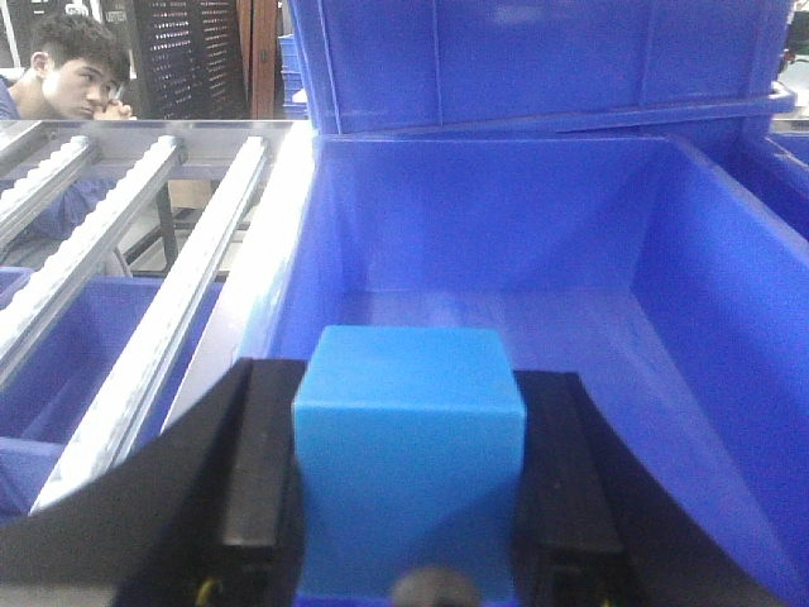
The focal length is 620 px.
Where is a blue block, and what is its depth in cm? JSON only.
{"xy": [407, 457], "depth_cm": 9.0}
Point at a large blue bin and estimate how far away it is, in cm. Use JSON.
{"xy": [708, 318], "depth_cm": 50.0}
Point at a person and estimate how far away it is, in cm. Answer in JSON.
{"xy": [70, 76], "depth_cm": 138.5}
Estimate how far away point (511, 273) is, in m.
0.65
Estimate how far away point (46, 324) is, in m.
0.66
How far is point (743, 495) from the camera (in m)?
0.44
